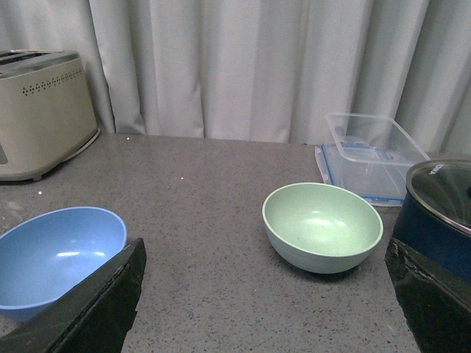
Question: To line the pot lid up horizontally with the cream toaster in the image, which way should it slide, left or right?
Answer: Left

Question: If someone accidentally deleted half the image and the pot lid vanished, which half went, left or right?
Answer: Right

